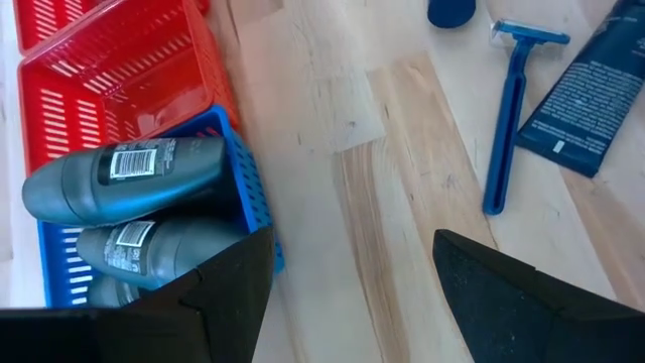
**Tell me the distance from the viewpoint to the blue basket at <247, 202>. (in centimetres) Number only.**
17.8

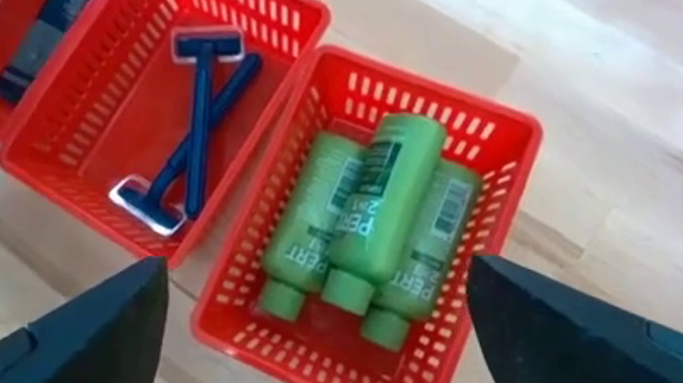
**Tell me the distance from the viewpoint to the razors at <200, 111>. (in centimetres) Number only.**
29.9

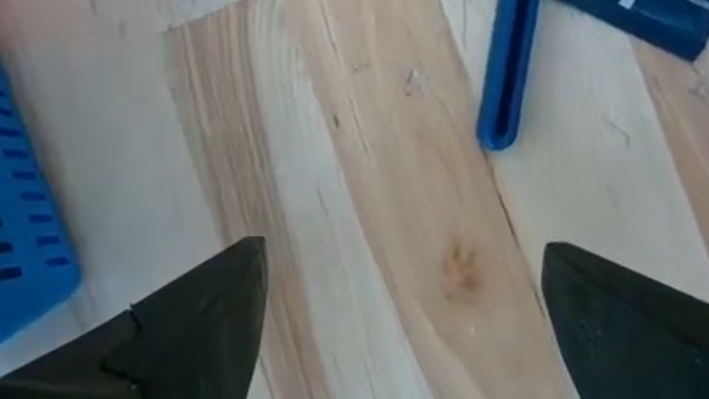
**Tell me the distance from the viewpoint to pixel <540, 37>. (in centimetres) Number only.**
16.1

